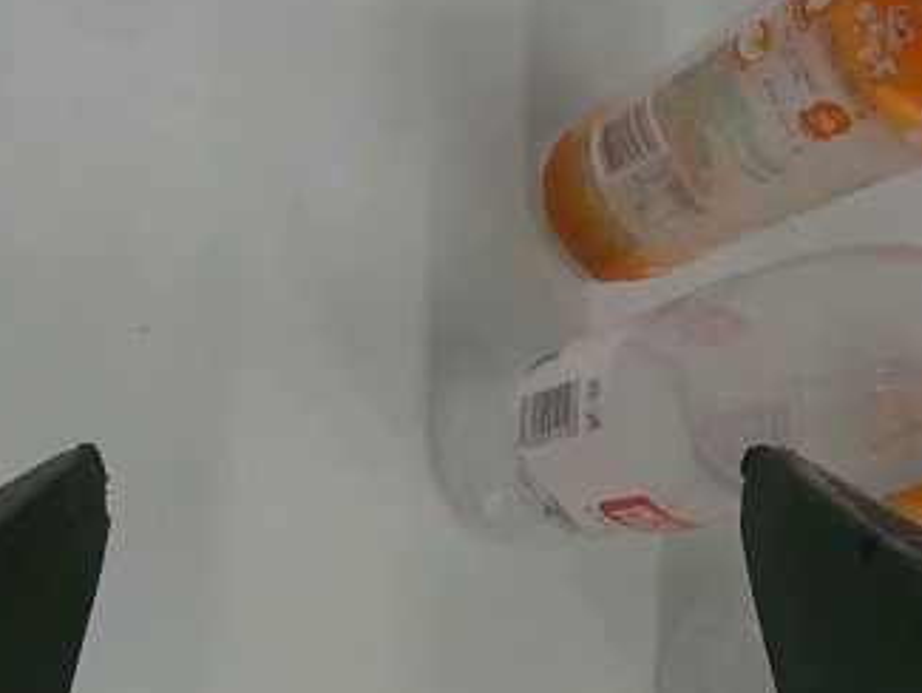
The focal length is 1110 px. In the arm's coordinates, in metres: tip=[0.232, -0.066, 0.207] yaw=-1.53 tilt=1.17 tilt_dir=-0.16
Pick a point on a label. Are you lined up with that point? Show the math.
Label: at (577, 467)
Going straight down, the gripper lands at: (125, 542)
Offset right in the image ≈ 0.105 m
Offset up in the image ≈ 0.019 m
Image right, in the arm's axes = (cos(yaw), sin(yaw)) = (cos(-1.53), sin(-1.53)) = (0.041, -0.999)
Image up, in the arm's axes = (-sin(yaw), cos(yaw)) = (0.999, 0.041)
Move = offset right * image right + offset up * image up = 0.105 * (0.041, -0.999) + 0.019 * (0.999, 0.041) = (0.023, -0.104) m
New position = tip + move = (0.232, -0.066) + (0.023, -0.104) = (0.255, -0.170) m
Length of the move = sqrt(0.023^2 + (-0.104)^2) = 0.107 m
Lined up (within 0.02 m)? 0.107 >= 0.02, so no
